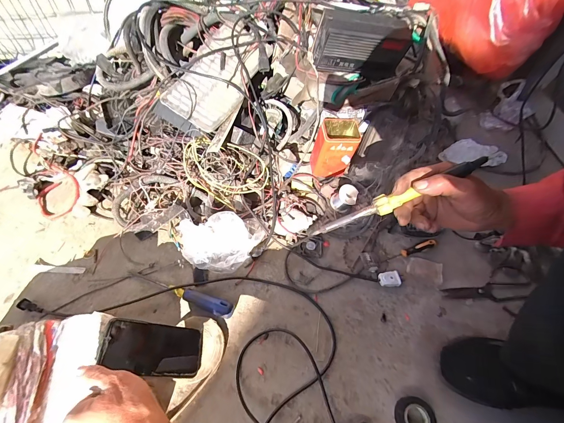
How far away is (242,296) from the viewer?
568 mm

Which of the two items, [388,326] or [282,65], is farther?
[282,65]

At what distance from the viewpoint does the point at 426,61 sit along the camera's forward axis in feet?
2.118

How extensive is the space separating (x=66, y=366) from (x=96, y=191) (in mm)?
443

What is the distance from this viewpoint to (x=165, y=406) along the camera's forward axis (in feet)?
1.509

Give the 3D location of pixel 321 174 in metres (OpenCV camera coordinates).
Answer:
(0.106, -0.099, 0.708)

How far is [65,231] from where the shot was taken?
0.641m

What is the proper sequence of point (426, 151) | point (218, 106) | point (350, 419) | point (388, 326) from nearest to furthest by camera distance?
point (350, 419) < point (388, 326) < point (218, 106) < point (426, 151)

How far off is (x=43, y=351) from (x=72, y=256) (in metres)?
0.301

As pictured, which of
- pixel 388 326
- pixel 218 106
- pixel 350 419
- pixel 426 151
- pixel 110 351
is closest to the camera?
pixel 110 351

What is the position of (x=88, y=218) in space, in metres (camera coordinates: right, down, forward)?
(-0.478, 0.017, 0.659)

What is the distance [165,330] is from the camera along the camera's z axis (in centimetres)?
45.3

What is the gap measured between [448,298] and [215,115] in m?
0.639

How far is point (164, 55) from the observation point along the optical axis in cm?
62.5

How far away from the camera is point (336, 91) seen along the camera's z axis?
1.967 ft

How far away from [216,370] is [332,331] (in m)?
0.228

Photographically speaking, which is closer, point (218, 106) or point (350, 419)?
point (350, 419)

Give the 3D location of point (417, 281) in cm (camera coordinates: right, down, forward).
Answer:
(29.3, 15.2, 57.8)

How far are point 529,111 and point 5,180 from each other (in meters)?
1.458

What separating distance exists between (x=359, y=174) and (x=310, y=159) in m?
0.147

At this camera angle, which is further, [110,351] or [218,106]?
[218,106]

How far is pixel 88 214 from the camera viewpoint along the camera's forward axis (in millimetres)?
662

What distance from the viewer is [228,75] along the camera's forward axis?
2.084 feet
